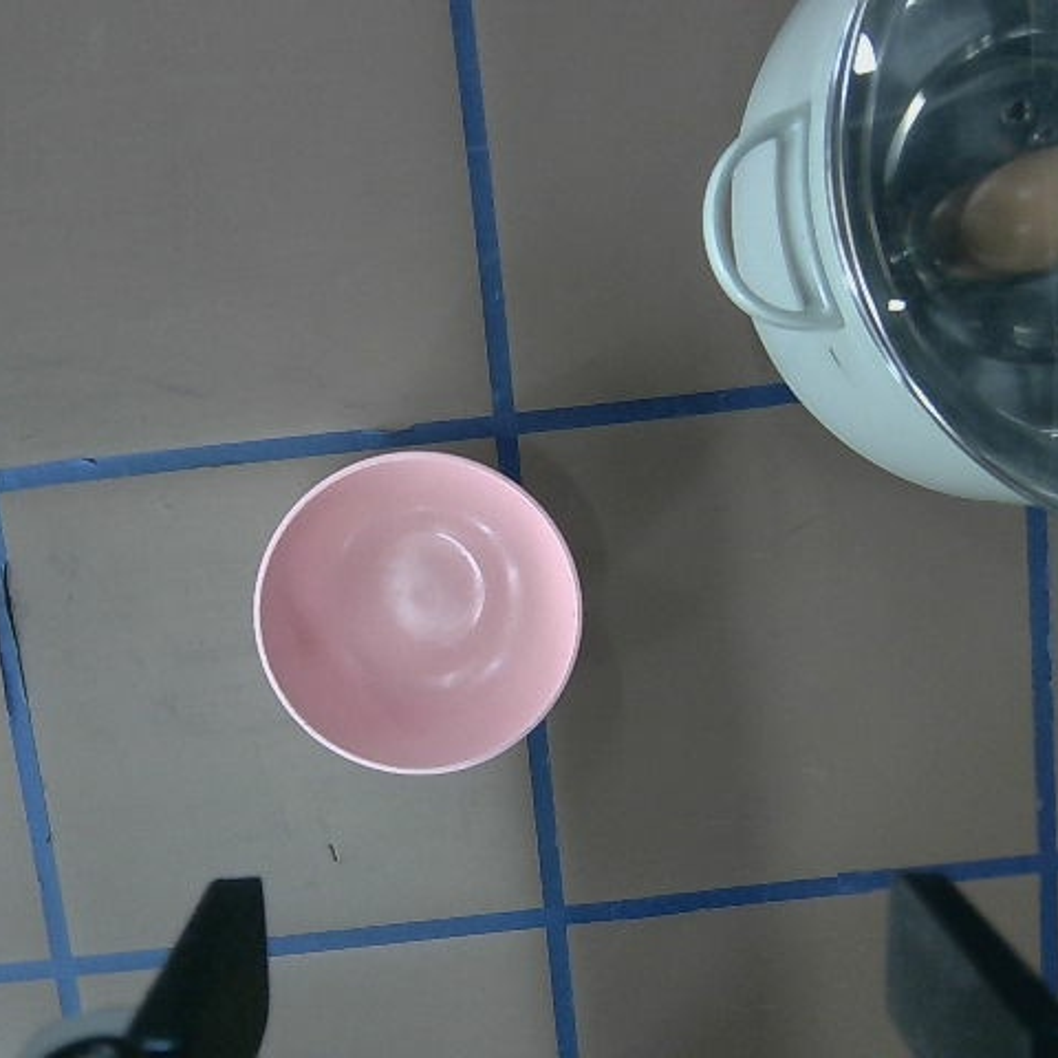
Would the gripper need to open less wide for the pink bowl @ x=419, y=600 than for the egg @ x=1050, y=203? no
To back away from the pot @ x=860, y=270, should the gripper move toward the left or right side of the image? left
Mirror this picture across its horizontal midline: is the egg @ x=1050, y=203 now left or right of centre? right
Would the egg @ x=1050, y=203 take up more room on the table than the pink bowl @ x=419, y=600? no
